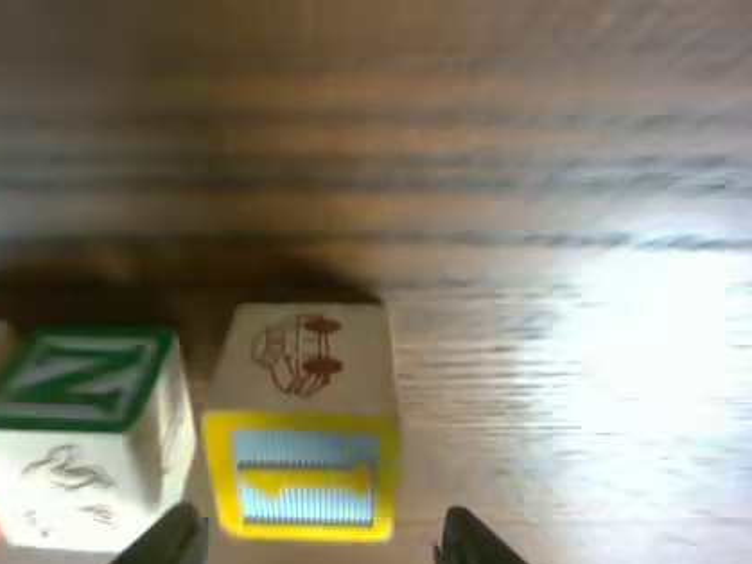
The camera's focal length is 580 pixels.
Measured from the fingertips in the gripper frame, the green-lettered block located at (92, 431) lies 3.5 centimeters to the left, 1.8 centimeters up and 0.3 centimeters forward.
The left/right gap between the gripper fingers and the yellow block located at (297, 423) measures 0.3 centimeters to the left.
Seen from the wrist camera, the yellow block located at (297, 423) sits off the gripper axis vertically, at 2.1 centimeters up.
